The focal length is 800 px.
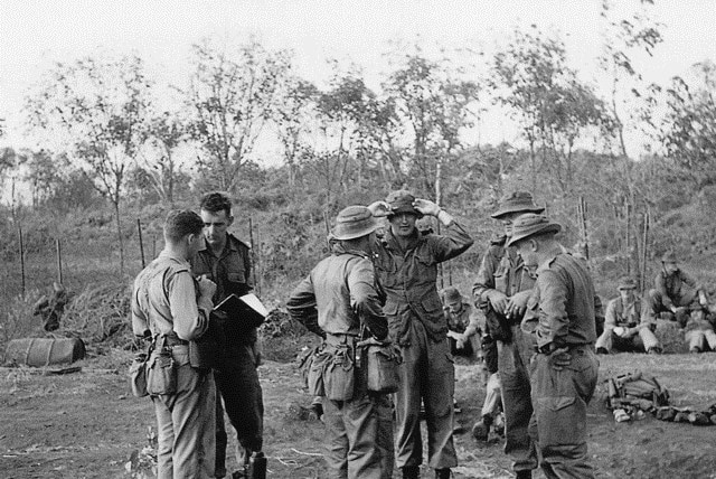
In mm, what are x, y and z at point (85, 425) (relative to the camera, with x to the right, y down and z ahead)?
(-2759, 1887, 8125)

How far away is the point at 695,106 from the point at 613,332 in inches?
140

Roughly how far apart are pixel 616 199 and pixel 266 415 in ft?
40.5

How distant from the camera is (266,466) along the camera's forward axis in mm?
6062

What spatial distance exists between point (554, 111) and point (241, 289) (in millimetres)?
11445

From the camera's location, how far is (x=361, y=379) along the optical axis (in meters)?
4.86

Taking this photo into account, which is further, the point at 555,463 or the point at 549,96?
the point at 549,96

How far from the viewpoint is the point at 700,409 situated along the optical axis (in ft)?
24.5

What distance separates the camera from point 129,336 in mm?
13461

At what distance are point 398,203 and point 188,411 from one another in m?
2.13

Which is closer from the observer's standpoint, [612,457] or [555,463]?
[555,463]

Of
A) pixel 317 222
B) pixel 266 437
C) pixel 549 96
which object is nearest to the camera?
pixel 266 437

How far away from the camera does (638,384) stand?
7.65 metres

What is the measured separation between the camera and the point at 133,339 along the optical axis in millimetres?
13031

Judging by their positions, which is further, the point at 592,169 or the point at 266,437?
the point at 592,169

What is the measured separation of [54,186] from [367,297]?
2046 cm

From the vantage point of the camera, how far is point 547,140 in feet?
53.8

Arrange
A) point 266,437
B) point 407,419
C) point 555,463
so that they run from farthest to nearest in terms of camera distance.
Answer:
point 266,437 → point 407,419 → point 555,463

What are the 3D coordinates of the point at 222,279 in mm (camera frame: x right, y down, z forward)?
(-991, 290, 5848)

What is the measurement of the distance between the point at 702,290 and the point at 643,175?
5710mm

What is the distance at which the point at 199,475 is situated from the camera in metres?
4.85

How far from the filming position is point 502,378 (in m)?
5.77

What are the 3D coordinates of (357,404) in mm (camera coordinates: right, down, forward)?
(-3, 1006, 4891)
